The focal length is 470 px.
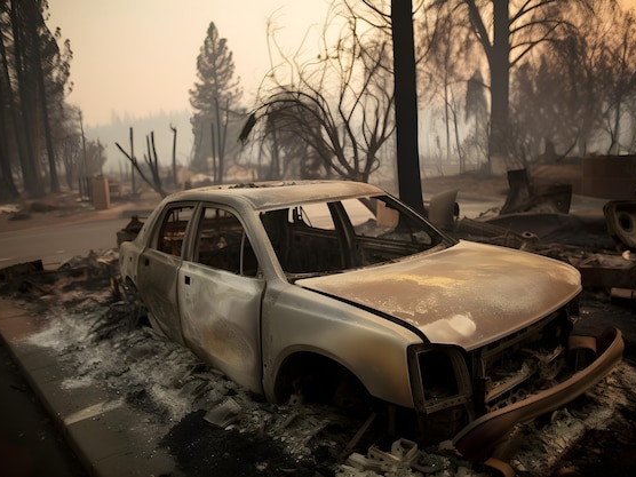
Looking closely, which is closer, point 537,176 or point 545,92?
point 537,176

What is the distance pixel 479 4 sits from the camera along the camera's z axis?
28.6 metres

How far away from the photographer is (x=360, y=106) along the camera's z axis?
40.9 ft

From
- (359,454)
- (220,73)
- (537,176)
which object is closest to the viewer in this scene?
(359,454)

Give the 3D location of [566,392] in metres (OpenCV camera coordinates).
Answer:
(1.17, 0.72, 2.15)

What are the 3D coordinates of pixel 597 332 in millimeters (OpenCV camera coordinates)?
(2633, 882, 4315)

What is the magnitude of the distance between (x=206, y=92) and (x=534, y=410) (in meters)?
60.2

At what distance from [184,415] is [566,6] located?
31413mm

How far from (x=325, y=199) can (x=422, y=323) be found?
146 cm

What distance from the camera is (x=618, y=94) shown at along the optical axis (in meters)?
28.1

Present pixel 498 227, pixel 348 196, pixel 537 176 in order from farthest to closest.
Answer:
pixel 537 176
pixel 498 227
pixel 348 196

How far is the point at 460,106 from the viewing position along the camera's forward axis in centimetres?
4597

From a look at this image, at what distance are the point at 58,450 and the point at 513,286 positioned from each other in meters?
3.01

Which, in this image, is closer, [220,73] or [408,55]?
[408,55]

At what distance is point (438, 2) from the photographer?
77.7 ft

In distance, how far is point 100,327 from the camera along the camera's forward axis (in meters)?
4.91

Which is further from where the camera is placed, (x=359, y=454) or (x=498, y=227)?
(x=498, y=227)

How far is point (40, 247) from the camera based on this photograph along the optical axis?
40.2 ft

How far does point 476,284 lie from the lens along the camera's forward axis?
2557mm

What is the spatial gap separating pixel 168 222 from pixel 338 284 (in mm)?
2168

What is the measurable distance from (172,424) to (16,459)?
96 cm

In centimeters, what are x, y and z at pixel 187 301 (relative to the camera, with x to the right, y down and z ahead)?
(-97, 47, 347)

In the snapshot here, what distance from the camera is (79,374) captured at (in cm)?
400
